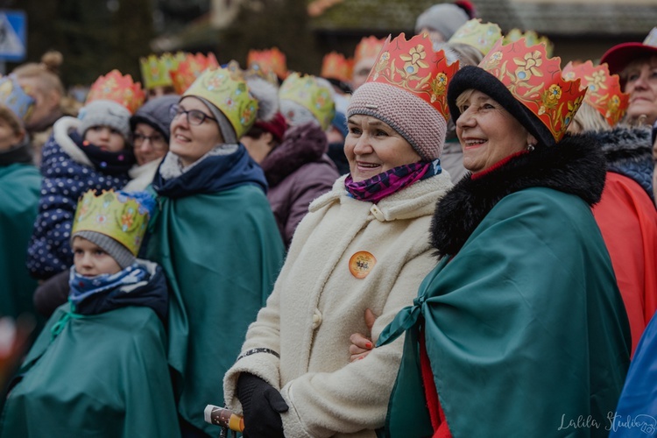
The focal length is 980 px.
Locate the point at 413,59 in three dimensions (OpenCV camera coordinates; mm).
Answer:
(347, -649, 3965)

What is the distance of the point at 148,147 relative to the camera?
20.5ft

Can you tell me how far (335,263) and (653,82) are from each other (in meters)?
2.12

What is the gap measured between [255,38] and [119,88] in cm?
1056

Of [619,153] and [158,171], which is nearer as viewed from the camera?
[619,153]

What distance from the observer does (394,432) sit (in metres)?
3.49

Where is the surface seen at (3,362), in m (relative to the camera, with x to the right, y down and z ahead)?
(-0.64, 0.28, 1.91)

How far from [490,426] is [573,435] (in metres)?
0.26

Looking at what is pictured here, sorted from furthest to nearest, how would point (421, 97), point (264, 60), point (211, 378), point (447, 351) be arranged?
point (264, 60)
point (211, 378)
point (421, 97)
point (447, 351)

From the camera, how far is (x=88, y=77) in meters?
24.7

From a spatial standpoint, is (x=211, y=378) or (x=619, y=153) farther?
(x=211, y=378)

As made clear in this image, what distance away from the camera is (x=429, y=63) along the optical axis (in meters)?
3.97

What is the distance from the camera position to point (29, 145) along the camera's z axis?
24.6 ft

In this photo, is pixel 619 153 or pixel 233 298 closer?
pixel 619 153

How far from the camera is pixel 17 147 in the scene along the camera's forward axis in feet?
24.2

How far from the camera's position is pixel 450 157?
196 inches

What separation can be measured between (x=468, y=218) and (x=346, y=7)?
17587mm

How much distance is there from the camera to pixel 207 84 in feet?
18.4

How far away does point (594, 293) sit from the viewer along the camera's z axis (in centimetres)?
327

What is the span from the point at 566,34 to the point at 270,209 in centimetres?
1574

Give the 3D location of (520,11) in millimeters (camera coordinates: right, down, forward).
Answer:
(4006, -4316, 20359)

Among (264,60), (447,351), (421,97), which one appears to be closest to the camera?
(447,351)

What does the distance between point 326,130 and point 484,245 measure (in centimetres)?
424
